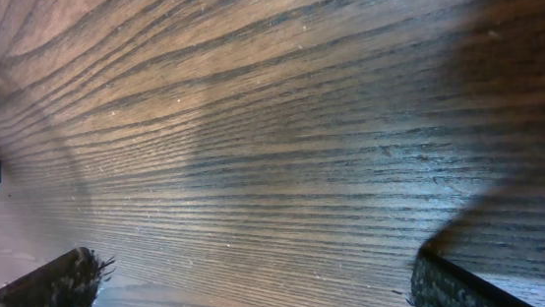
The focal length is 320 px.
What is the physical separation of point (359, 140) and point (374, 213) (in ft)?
0.08

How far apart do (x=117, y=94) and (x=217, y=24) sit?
6.1 cm

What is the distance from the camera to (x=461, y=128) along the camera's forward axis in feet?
0.23

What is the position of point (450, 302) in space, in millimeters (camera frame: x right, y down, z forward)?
(43, 36, 79)

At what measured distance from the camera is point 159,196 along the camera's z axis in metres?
0.15

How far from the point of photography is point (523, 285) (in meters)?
0.09

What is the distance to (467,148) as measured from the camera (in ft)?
0.24

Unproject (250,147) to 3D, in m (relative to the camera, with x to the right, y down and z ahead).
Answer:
(-0.007, -0.002, 0.105)

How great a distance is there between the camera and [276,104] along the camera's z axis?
0.298 ft

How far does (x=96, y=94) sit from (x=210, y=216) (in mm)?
70

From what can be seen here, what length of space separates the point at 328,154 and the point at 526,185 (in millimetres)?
46

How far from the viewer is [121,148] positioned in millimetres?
143

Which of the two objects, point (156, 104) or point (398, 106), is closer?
point (398, 106)

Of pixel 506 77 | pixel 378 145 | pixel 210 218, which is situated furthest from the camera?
pixel 210 218

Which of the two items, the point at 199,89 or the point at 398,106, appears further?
the point at 199,89

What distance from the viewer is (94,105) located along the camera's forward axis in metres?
0.14

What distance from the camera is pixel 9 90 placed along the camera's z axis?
0.17 meters

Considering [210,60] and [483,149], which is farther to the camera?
[210,60]

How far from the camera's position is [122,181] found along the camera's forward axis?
16.1 centimetres

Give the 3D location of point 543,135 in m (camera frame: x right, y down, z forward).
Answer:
(0.054, -0.004, 0.065)

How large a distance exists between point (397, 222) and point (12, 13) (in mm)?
166

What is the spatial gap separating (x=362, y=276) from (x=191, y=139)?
7.9 centimetres

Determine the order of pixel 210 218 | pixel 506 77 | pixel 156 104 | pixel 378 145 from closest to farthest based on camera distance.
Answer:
1. pixel 506 77
2. pixel 378 145
3. pixel 156 104
4. pixel 210 218
